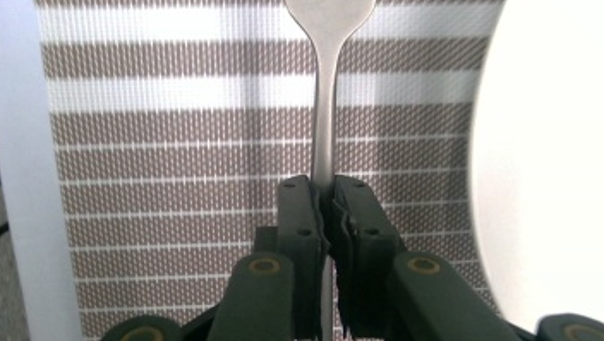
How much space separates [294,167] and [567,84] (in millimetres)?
100

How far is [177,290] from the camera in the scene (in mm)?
142

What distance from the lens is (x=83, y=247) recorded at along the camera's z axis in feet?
0.443

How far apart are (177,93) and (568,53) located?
131 millimetres

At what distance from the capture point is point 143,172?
13.2 cm

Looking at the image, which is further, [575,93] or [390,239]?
[575,93]

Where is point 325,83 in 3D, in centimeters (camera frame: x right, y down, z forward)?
(0.5, -2.1, 9.1)

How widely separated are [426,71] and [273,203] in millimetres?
73

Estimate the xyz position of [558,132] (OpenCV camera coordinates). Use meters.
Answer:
(0.092, -0.014, 0.138)

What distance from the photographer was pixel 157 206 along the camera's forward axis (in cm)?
13.5

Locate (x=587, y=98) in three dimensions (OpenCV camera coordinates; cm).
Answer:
(10.2, -2.6, 13.8)

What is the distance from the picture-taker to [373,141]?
139mm

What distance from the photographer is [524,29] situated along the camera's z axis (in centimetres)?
10.5

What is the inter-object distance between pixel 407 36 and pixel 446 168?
0.166ft

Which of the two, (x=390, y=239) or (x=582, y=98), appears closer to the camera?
(x=390, y=239)

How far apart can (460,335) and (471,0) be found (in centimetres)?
12.0

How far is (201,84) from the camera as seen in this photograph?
0.128 m

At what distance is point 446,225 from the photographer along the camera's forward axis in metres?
0.149

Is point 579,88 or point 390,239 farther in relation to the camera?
point 579,88

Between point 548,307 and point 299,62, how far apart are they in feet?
0.389

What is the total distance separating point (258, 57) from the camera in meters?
0.128
